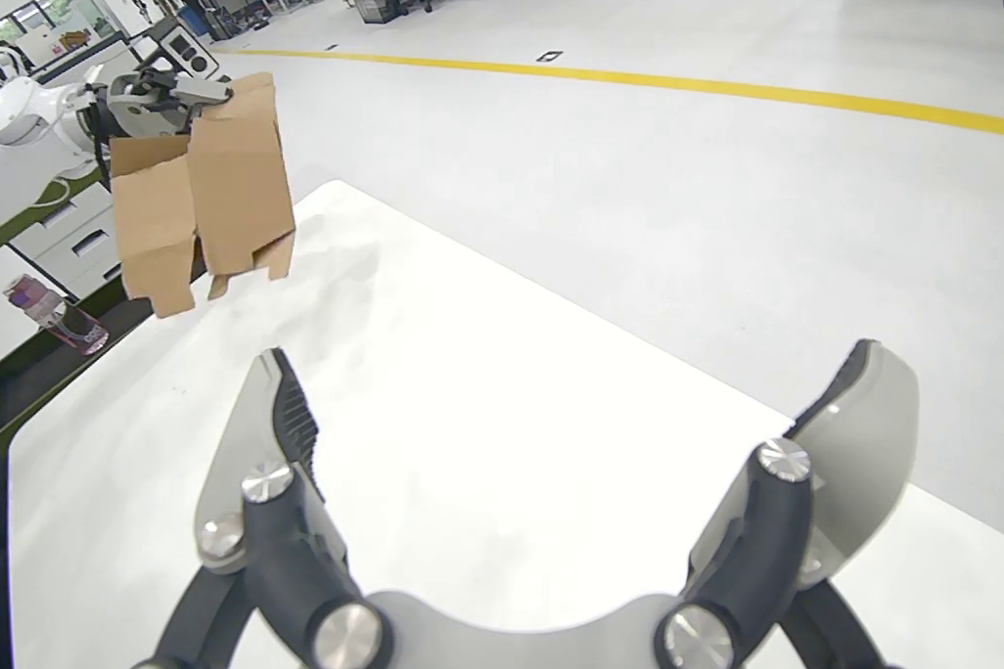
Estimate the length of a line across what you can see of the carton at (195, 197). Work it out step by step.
Real size: about 15.5 cm
Edges: (114, 210), (286, 183)
Size in the image = sqrt((286 - 114)^2 + (210 - 183)^2) = 174 px
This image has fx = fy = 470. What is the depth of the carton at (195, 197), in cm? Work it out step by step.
Depth = focal length * real size / size in the image = 470 * 15.5 / 174 = 41.9 cm
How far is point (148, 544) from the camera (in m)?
0.400
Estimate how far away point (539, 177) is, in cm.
165.5
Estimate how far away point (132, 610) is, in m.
0.362
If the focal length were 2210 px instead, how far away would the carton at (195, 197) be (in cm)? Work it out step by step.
Depth = focal length * real size / size in the image = 2210 * 15.5 / 174 = 196.9 cm
